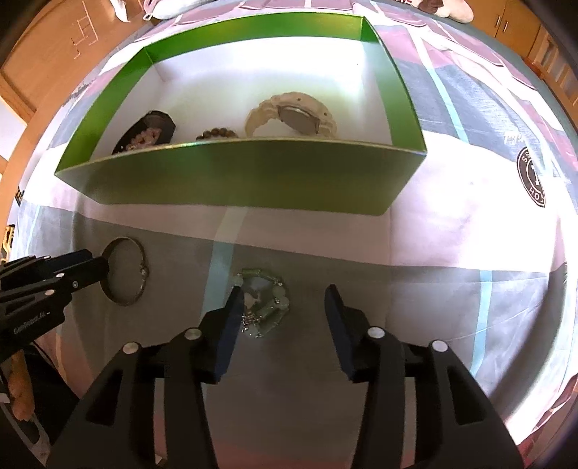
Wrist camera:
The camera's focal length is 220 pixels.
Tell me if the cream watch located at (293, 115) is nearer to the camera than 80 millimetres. No.
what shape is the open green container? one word rectangular
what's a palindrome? A palindrome is a word or phrase that reads the same forwards and backwards, like "level".
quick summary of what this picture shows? Black gripper fingers reach over a striped bedspread with a couple of bracelet-like loops on it, next to an open green box with a white interior holding a cream watch and other small items.
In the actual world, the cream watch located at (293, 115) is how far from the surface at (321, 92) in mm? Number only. 74
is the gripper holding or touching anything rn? nothing, jaws are empty
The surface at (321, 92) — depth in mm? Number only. 189
